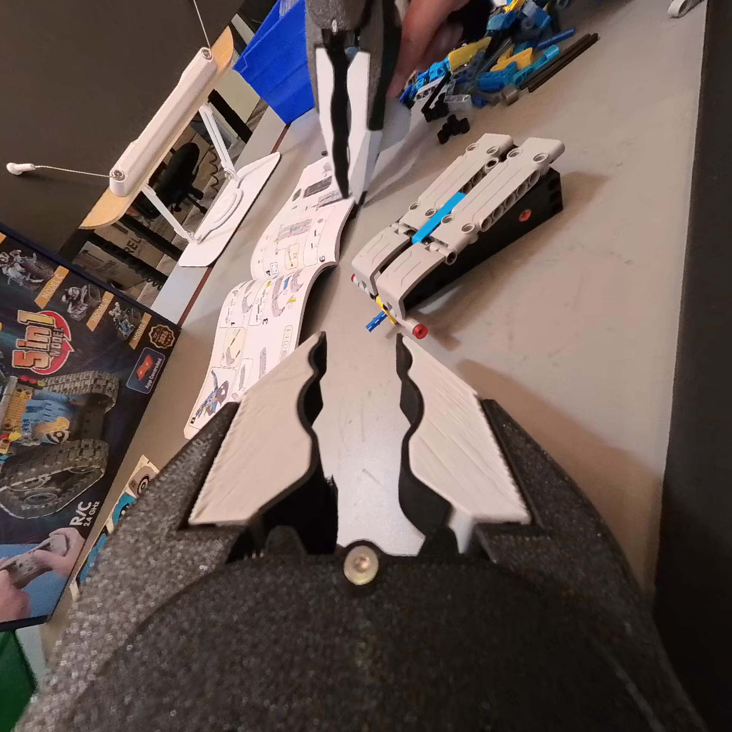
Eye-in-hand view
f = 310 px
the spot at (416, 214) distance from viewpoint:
0.186 m
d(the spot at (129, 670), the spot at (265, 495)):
0.030 m
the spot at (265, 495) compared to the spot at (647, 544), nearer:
the spot at (265, 495)
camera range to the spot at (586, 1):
0.236 m
